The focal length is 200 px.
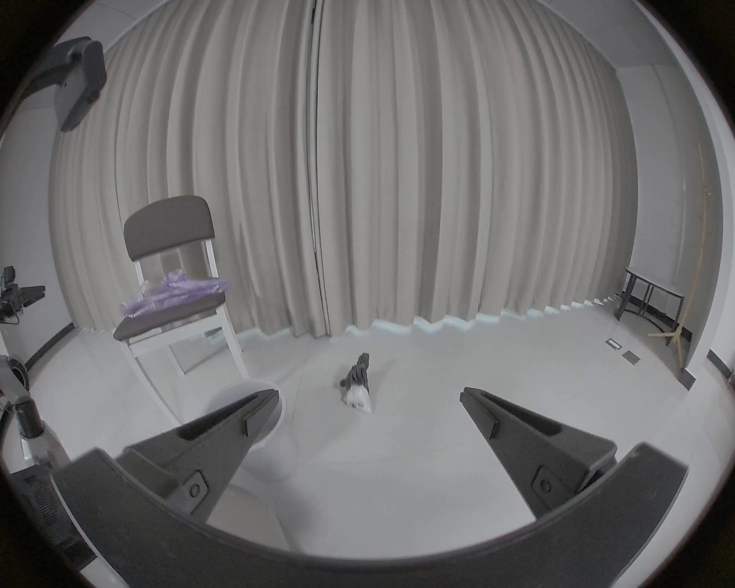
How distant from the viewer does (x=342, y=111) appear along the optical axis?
711 mm

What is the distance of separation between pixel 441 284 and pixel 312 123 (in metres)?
0.988

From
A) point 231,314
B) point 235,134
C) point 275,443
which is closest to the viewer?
point 275,443

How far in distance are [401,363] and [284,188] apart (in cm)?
97.6

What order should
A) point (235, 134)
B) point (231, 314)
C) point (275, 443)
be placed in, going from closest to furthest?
point (275, 443)
point (235, 134)
point (231, 314)

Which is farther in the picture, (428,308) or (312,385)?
(428,308)

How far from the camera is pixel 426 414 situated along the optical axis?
0.620m

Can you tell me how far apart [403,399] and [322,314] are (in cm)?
57.5

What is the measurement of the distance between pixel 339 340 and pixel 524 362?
97.3cm

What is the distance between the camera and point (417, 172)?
78.8 centimetres

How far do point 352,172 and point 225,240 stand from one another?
0.748m

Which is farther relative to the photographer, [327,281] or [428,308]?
[428,308]

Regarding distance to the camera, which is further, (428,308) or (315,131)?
(428,308)

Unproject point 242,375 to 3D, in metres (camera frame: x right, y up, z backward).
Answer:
(-0.452, -0.298, -0.623)

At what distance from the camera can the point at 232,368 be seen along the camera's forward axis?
2.731 feet

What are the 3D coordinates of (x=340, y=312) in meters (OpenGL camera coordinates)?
(-0.133, -0.095, -1.024)

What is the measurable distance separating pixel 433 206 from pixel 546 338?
1030 mm

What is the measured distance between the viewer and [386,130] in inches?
29.58

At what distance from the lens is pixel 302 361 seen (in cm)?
90.6

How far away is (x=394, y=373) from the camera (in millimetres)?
823

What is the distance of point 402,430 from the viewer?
1.871 feet

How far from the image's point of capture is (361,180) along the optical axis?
2.652ft

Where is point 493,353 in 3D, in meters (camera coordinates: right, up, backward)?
(0.646, -0.303, -0.879)
